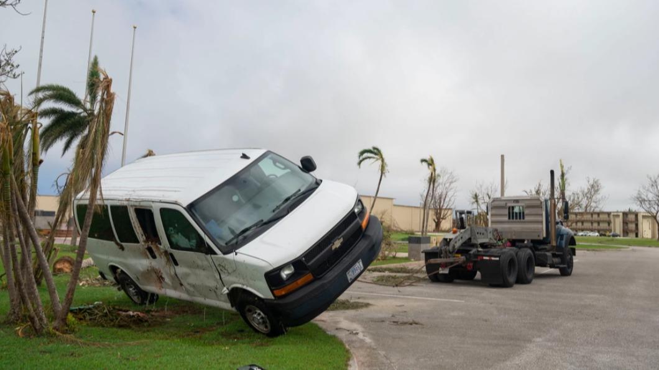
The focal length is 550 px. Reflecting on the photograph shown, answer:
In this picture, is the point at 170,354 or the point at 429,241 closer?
the point at 170,354

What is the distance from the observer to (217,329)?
7.89 meters

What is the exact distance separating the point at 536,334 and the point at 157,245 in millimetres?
5571

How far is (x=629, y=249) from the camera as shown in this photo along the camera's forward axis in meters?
42.0

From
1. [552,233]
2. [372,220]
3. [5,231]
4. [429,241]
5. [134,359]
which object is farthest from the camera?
[429,241]

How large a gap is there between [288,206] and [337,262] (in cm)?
100

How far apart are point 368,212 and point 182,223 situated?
9.38 ft

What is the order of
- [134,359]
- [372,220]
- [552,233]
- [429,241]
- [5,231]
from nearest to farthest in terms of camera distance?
1. [134,359]
2. [5,231]
3. [372,220]
4. [552,233]
5. [429,241]

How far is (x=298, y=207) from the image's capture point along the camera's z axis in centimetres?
735

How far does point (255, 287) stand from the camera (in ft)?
21.6

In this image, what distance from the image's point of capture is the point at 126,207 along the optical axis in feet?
25.8

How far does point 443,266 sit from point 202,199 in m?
8.85

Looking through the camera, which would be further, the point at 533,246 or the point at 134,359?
the point at 533,246

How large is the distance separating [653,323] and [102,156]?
8.77 m

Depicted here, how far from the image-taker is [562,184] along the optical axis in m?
19.9

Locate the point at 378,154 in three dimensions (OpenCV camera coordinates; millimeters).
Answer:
(2196, -1385, 24734)

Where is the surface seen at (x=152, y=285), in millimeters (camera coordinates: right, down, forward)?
(-2702, 1528, 8367)

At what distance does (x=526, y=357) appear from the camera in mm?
6656

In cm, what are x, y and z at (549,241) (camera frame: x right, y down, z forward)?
(672, 174, 1681)

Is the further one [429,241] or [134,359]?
[429,241]

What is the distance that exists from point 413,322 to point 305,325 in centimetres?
188

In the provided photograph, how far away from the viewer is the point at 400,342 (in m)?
7.46

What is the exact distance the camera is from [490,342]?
7461 mm
